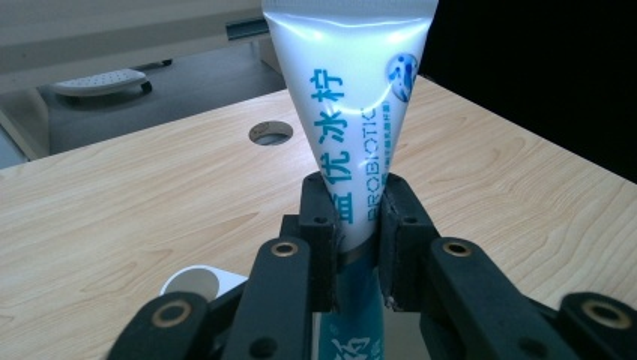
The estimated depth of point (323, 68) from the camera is 0.076 m.
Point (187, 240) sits 0.255 m from the camera.
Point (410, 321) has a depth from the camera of 0.204 m.
